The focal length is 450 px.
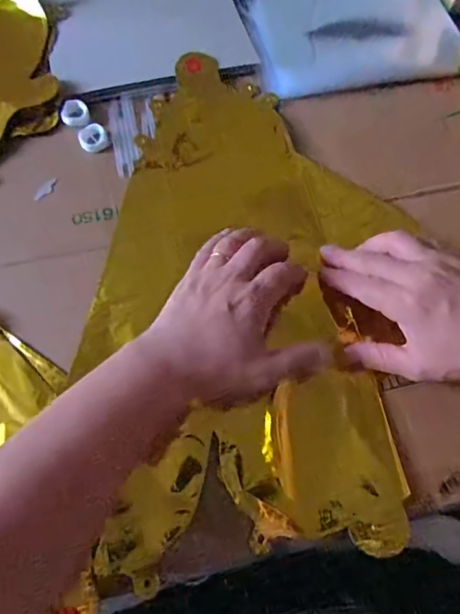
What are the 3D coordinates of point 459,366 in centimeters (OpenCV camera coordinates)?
(15.4, 4.0, 30.3)

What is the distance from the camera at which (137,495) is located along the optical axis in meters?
0.29

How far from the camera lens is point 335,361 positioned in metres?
0.35

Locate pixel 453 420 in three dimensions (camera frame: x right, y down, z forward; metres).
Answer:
(0.169, 0.086, 0.343)

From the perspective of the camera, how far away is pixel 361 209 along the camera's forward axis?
15.78 inches

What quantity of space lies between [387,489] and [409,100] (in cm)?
38.1

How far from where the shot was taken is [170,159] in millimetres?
423

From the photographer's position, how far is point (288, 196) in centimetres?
42.0

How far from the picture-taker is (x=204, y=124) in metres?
0.44

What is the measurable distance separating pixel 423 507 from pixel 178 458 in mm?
177

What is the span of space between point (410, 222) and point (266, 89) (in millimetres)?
204

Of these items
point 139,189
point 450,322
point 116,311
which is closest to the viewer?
point 450,322

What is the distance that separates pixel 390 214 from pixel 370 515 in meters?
0.24

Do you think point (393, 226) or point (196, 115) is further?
point (196, 115)

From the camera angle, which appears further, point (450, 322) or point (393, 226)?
point (393, 226)

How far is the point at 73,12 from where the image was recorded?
0.50m

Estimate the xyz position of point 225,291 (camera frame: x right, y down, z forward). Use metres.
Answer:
(-0.003, -0.011, 0.315)

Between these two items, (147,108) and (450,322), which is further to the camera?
(147,108)

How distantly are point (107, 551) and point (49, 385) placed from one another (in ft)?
0.41

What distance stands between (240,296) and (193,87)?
0.26 meters

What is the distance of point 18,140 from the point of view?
0.43 m

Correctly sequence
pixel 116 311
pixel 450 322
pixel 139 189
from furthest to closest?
pixel 139 189 > pixel 116 311 > pixel 450 322

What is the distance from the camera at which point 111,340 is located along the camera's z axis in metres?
0.36
